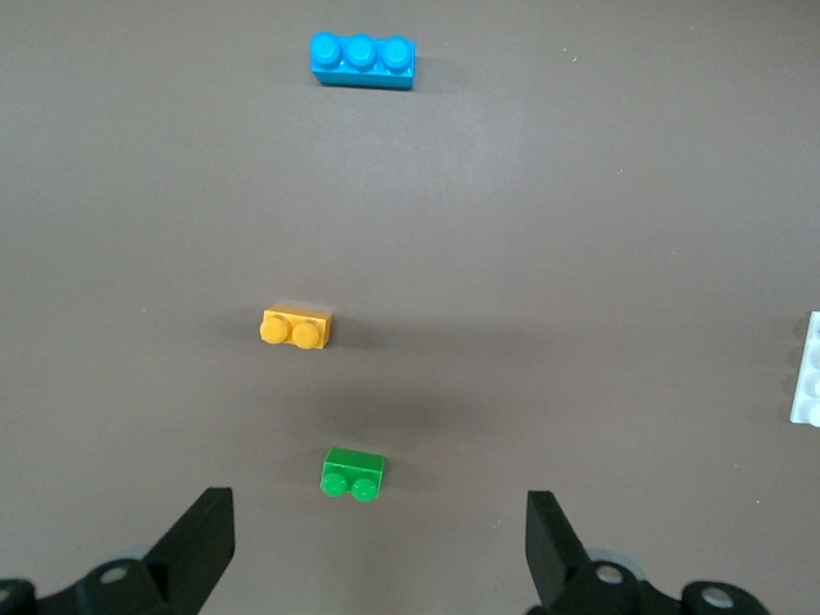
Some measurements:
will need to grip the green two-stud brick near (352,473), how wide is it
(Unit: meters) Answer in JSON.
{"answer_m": 0.064}
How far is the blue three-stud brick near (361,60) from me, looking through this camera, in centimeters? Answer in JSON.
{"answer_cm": 43.7}
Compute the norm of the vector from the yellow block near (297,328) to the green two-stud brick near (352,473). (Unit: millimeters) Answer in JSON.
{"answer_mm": 167}
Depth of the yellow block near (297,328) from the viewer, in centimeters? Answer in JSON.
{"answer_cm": 48.2}
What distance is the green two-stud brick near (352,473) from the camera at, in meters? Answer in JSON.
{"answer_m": 0.524}
